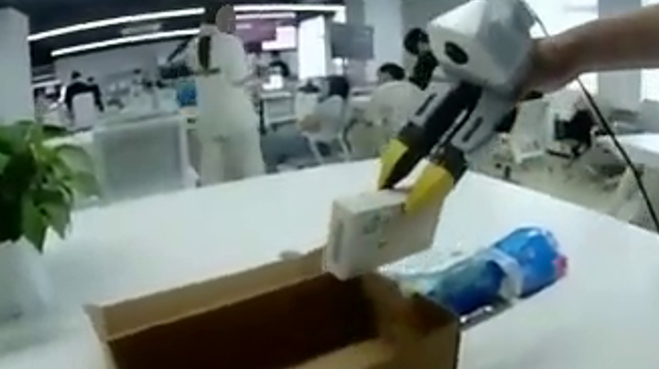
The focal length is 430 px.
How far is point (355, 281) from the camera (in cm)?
48.1
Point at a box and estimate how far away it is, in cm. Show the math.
Pixel: (375, 230)
Edges: (382, 192), (382, 265)
Size in pixels = 265 - 192 = 73 px
Physical size ≈ 6.1 cm
Depth = focal length · physical size / size in pixels = 430 · 6.1 / 73 = 35.9 cm
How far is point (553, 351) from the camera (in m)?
0.442
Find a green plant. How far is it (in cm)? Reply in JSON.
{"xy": [13, 198], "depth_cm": 44.3}
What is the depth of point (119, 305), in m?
0.480
